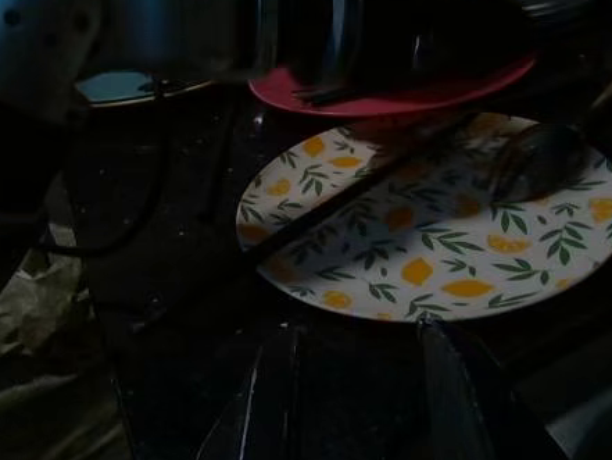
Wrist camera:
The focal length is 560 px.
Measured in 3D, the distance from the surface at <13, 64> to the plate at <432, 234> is 7 inches.
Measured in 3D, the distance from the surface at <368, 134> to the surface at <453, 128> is 2 inches.
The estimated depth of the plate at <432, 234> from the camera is 11 inches.
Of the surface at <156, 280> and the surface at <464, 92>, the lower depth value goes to the surface at <156, 280>.
